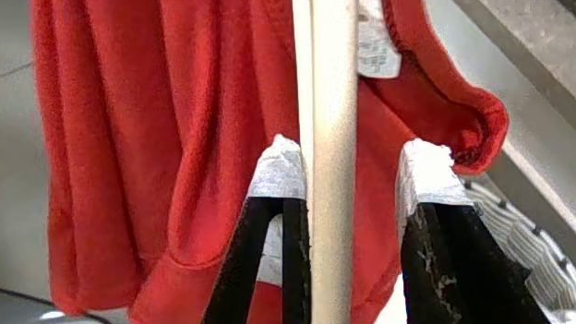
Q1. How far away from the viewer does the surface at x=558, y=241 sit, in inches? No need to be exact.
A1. 36 in

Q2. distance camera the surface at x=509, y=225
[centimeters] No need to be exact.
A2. 60 cm

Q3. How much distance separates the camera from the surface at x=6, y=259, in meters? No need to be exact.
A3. 0.90 m

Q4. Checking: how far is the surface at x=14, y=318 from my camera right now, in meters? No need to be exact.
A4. 0.62 m

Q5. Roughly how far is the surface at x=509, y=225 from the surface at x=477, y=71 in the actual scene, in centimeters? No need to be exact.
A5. 37 cm

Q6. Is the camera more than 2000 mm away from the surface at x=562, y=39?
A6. no

